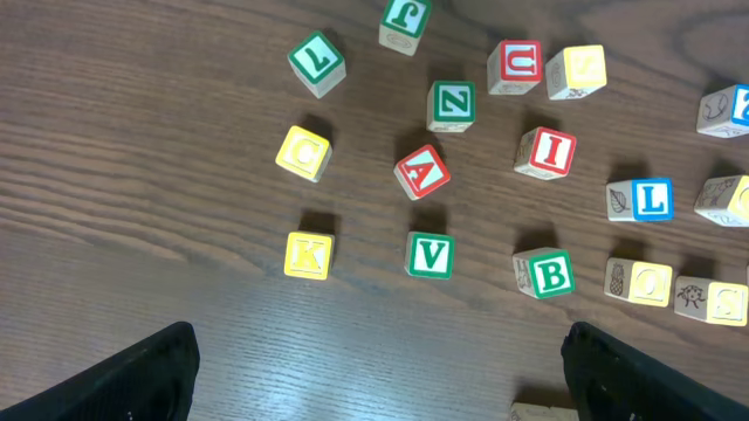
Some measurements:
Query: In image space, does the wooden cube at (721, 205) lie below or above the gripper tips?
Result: Above.
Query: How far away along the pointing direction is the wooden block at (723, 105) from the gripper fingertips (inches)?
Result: ~8.7 inches.
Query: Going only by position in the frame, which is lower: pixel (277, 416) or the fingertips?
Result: Pixel (277, 416).
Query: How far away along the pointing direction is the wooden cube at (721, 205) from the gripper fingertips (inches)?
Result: ~7.3 inches.
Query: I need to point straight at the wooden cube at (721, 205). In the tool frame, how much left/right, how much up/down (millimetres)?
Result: Right 259 millimetres / down 48 millimetres.
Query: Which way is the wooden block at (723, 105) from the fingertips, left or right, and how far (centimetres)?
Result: Right 26.4 centimetres.
